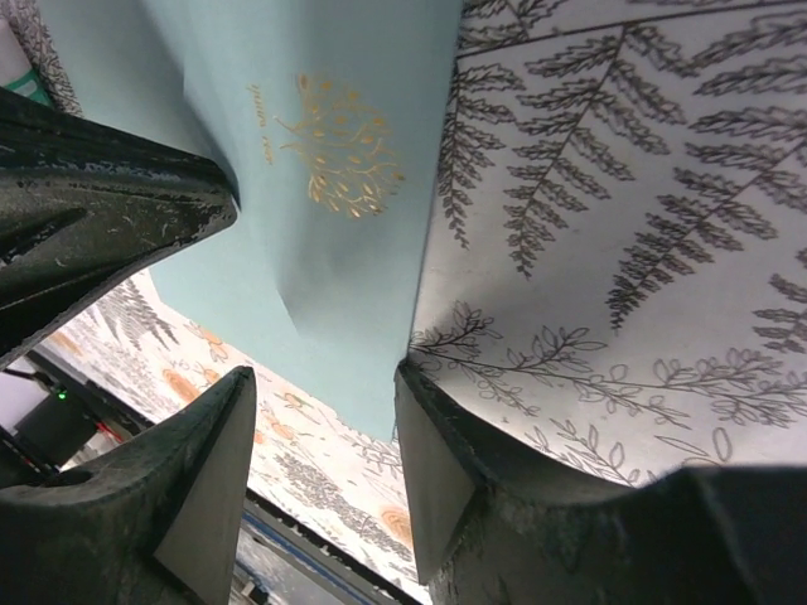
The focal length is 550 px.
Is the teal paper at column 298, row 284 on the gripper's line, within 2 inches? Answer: yes
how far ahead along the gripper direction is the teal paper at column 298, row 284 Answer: roughly 0.8 inches
